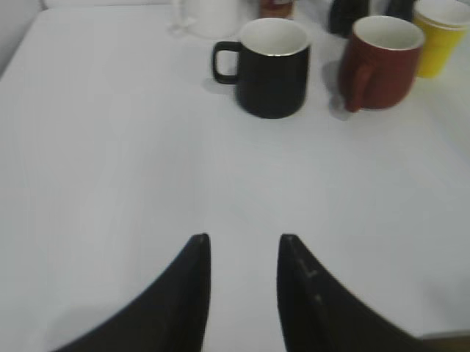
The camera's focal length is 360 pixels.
Query: How far off is the black cup from the hand's fingertips?
(A) 11.8 inches
(B) 19.1 inches
Result: (A) 11.8 inches
